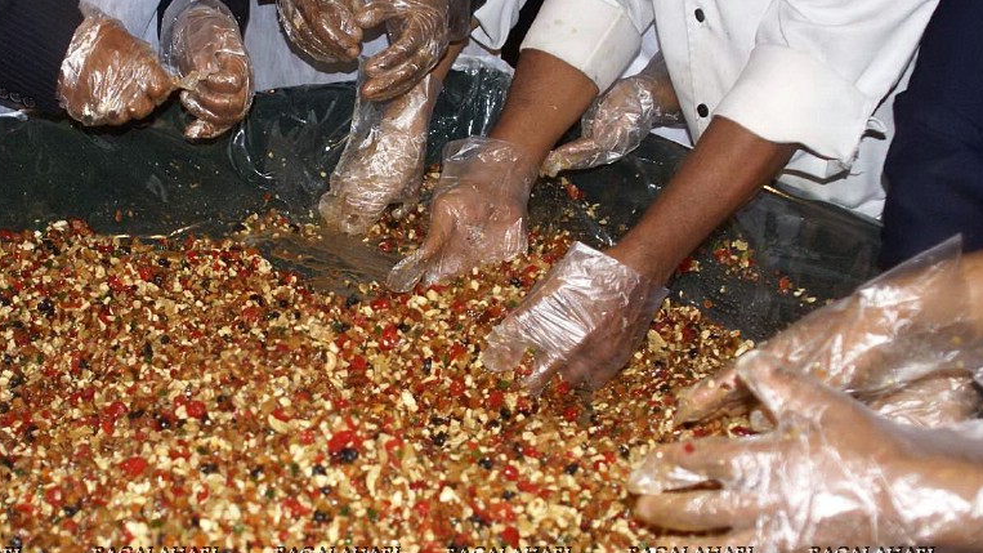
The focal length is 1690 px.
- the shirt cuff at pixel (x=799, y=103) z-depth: 1.43 m
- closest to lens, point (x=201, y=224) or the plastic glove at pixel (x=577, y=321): the plastic glove at pixel (x=577, y=321)
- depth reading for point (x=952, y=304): 1.24 m
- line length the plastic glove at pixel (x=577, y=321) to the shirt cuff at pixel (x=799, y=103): 0.26 m
